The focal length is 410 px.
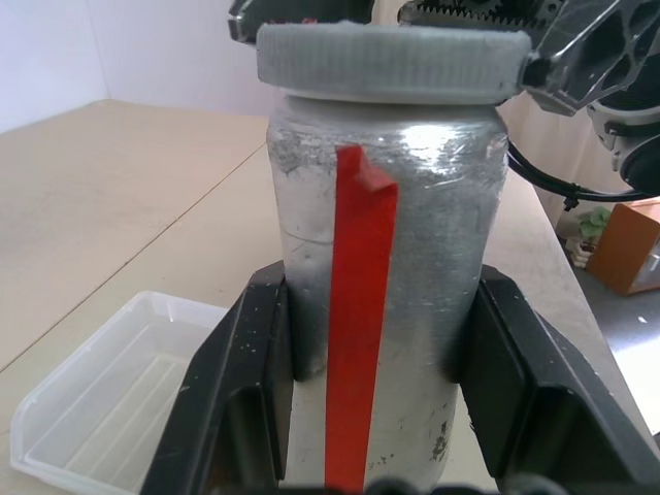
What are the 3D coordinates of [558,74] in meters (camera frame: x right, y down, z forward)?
(0.039, -0.030, 0.069)

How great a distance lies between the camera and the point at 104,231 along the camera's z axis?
39.9cm

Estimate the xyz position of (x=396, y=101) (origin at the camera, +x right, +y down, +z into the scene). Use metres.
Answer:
(0.010, -0.021, 0.059)

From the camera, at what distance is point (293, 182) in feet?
0.220

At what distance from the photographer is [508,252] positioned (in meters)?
0.385

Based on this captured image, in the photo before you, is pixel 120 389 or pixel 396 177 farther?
pixel 120 389

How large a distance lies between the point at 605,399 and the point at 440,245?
3.4cm

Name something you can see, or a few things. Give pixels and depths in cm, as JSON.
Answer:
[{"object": "jar", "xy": [387, 259], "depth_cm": 6.4}, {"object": "box", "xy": [102, 413], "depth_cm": 22.2}]

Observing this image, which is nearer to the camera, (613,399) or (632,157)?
(613,399)

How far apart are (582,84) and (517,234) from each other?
366 millimetres

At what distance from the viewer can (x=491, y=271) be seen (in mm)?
83

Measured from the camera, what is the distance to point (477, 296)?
0.077m

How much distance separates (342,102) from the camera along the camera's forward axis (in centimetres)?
6.2

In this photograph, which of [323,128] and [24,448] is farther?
[24,448]

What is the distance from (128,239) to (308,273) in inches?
14.48

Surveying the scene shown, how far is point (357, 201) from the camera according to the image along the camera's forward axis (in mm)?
61

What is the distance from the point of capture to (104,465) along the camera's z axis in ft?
0.664
